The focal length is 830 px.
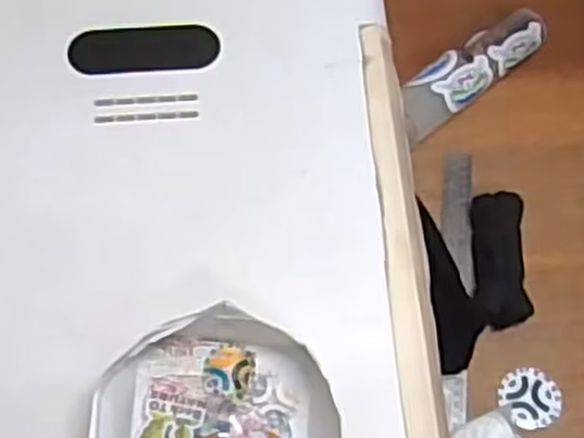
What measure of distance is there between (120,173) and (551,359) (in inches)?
16.88

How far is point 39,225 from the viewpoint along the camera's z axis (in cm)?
61.3

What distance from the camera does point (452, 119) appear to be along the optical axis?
2.820 feet

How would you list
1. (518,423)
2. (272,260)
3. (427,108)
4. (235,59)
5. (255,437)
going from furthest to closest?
(427,108), (518,423), (235,59), (272,260), (255,437)

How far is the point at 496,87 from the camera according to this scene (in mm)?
886

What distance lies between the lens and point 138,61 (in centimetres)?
68.0

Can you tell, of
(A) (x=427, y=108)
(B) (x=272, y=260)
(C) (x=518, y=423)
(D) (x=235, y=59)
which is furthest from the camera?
(A) (x=427, y=108)

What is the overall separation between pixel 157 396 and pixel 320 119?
25.4 centimetres

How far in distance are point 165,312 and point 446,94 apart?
0.39 m

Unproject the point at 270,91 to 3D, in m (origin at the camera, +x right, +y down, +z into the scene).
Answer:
(-0.018, -0.101, 0.670)

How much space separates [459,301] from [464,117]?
0.667 ft

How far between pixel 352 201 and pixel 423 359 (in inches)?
5.10

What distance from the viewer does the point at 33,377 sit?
0.56m

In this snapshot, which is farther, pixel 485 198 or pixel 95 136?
pixel 485 198

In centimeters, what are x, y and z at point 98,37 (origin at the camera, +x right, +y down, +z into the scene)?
(-15.9, -14.9, 68.2)

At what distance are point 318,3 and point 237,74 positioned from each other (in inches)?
3.66

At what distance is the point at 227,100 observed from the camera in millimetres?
665

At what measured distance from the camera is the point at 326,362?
0.58 metres

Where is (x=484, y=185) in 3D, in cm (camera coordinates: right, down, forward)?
(18.9, -3.2, 84.0)

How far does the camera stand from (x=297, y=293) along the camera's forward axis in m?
0.60

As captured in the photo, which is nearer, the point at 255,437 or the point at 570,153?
the point at 255,437

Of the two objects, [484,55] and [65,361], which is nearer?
[65,361]

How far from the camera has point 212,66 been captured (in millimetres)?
680
